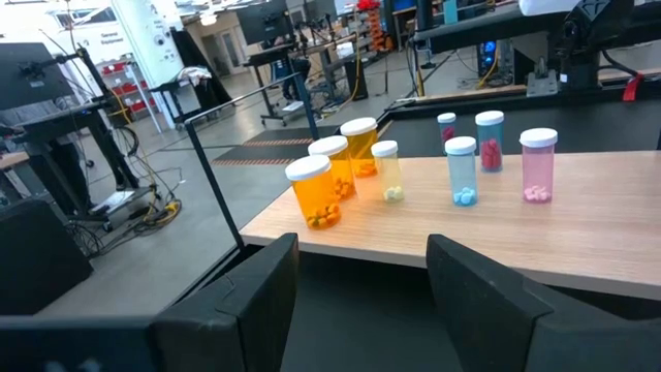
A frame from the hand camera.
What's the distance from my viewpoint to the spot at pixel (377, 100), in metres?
Maybe 2.946 m.
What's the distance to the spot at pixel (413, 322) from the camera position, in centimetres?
It's 26.1 cm away.
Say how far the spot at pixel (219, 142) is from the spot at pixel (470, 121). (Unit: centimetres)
I get 307.9 cm.
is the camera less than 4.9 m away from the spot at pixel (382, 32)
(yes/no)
Yes
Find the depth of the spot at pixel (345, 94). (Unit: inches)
About 130.9 in.
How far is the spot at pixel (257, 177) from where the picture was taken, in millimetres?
Approximately 2225 mm.
